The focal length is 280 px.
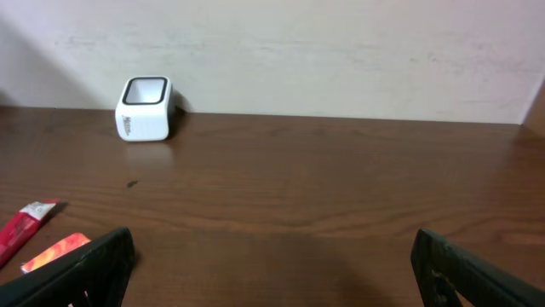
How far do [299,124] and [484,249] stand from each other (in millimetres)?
366

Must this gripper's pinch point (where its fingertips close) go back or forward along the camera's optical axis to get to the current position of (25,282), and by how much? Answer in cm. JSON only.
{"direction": "back", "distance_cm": 3.2}

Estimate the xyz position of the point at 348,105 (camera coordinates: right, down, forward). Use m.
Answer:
(0.171, -0.102, 0.599)

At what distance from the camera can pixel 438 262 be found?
0.08 meters

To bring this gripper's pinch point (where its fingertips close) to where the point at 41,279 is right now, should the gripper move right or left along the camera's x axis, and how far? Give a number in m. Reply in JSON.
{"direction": "left", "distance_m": 0.054}

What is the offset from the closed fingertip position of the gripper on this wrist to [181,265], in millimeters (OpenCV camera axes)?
(-90, 81, 186)

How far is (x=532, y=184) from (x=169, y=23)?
0.67m

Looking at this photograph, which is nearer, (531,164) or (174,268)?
(174,268)

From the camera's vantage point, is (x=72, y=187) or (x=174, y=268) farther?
(x=72, y=187)

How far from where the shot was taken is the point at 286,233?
1.055 feet

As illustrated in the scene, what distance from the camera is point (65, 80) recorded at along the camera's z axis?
1.950 feet

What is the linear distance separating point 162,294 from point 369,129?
1.545 feet

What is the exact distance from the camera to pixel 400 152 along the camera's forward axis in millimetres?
490

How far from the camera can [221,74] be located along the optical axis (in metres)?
0.58

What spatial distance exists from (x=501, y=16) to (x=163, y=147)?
0.66 m

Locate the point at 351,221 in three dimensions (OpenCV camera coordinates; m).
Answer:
(0.100, 0.085, 0.340)

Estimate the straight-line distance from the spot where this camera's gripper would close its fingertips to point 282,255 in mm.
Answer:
214

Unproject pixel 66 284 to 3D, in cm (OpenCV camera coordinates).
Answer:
(-5.0, 3.2, 6.7)

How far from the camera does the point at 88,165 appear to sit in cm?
42.9

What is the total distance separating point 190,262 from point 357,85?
46.8 centimetres

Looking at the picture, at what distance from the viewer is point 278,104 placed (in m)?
0.60

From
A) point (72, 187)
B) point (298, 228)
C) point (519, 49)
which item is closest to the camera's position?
point (298, 228)

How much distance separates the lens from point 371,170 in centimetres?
43.6

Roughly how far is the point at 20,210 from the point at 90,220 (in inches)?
2.91

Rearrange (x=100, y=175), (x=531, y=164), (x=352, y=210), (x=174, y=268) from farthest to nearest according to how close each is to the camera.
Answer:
(x=531, y=164) → (x=100, y=175) → (x=352, y=210) → (x=174, y=268)

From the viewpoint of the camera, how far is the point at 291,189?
391 millimetres

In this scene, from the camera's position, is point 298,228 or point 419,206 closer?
point 298,228
